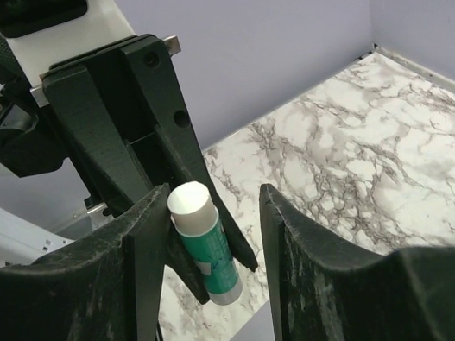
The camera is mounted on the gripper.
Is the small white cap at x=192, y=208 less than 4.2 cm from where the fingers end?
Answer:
yes
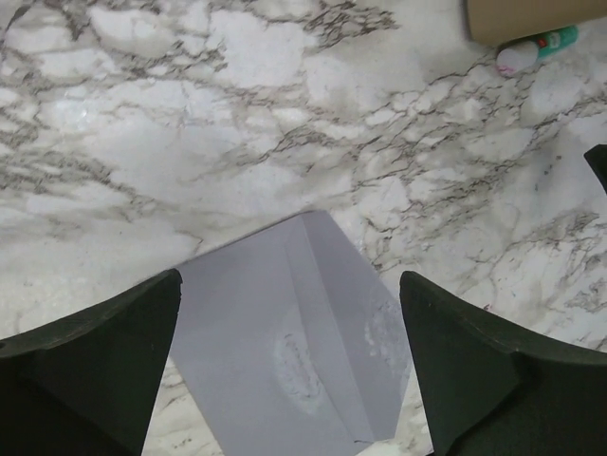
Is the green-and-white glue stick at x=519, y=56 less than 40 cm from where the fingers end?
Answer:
yes
